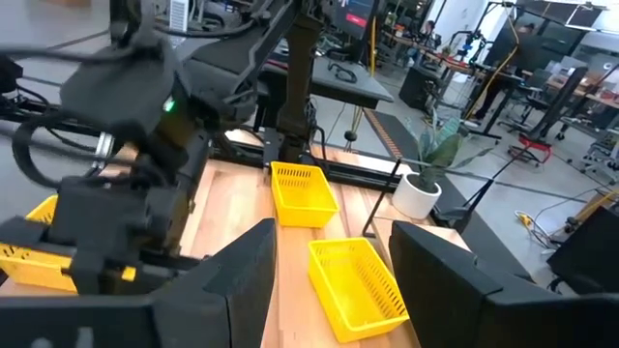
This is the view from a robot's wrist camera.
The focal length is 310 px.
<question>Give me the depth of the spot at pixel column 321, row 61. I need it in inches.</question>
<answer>About 48.7 in</answer>
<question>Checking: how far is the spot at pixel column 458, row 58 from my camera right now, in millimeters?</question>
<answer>About 4513 mm</answer>
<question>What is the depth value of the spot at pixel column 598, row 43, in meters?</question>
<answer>About 4.151 m</answer>
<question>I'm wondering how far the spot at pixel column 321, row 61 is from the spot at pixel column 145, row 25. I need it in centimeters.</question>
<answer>About 109.4 cm</answer>
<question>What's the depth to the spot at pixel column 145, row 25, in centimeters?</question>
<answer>About 21.5 cm</answer>
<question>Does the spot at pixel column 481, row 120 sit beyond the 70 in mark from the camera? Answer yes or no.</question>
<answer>Yes</answer>
